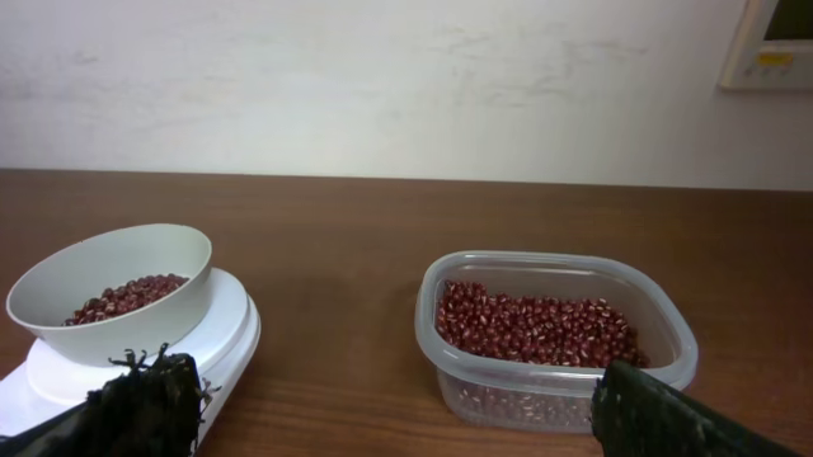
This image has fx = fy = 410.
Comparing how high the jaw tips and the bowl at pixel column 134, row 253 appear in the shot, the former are lower.
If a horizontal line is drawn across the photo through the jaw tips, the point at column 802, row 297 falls above it.
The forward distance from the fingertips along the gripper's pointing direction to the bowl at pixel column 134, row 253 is 21.8 cm.
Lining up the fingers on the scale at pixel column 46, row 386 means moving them 22.5 cm left and 12.7 cm down.
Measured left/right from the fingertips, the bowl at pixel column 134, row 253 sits 21.8 cm left.
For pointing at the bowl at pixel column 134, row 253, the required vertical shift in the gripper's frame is down.
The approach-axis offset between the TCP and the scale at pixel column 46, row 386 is 11.9 cm.
